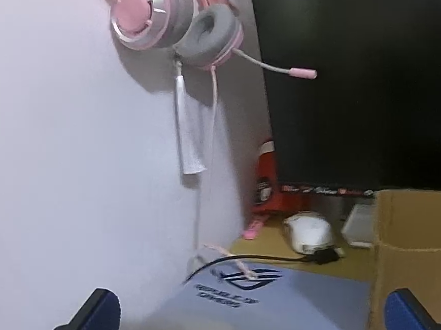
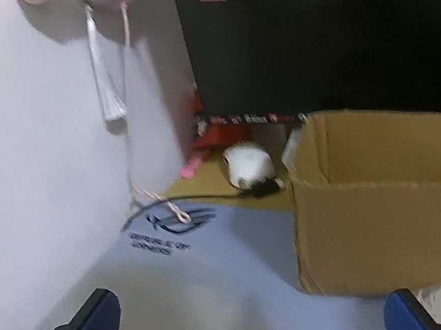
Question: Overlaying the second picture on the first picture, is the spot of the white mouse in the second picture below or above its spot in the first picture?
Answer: Above.

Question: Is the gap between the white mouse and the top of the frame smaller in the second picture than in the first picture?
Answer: Yes.

